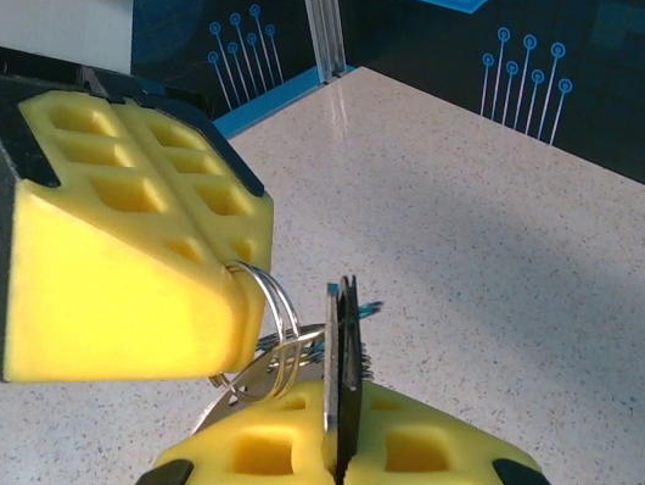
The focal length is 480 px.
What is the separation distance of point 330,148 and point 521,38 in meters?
0.282

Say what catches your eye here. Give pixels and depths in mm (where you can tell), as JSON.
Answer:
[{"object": "silvery split ring", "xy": [279, 330]}, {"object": "key", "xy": [342, 347], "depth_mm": 66}]

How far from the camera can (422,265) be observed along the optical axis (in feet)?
1.685

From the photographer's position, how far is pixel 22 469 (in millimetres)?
427

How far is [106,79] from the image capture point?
0.378 ft

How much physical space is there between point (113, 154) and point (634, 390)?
0.447m

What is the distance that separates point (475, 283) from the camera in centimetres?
48.7

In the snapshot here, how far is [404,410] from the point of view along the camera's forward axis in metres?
0.077

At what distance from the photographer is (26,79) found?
0.096 metres

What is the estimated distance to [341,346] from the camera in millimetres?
66

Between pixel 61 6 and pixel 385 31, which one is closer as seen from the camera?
pixel 61 6

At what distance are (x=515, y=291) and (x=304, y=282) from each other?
8.59 inches

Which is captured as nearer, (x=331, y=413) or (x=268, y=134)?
(x=331, y=413)

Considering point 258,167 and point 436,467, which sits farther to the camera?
point 258,167

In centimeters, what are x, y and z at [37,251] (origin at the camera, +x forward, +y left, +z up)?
(7.3, 4.3, -0.1)

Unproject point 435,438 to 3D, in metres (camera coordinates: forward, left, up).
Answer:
(0.070, -0.017, -0.029)

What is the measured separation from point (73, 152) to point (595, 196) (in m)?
0.582

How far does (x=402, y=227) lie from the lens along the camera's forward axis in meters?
0.556
